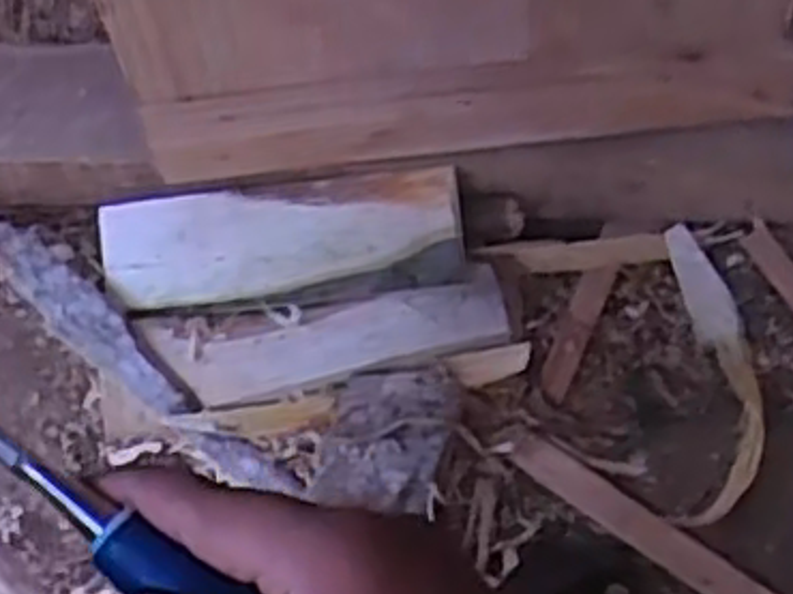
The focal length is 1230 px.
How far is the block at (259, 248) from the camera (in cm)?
88.9
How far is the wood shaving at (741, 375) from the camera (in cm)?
86.3
